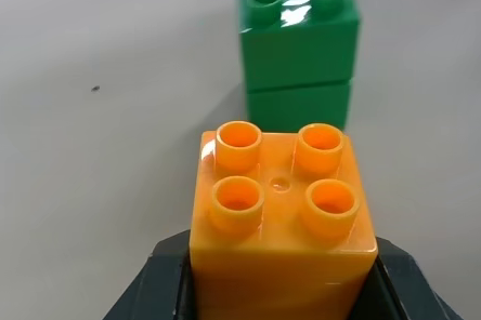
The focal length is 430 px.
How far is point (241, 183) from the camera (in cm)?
7.6
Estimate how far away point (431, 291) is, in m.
0.07
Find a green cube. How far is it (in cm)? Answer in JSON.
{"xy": [299, 38], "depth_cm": 11.5}
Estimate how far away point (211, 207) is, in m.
0.07
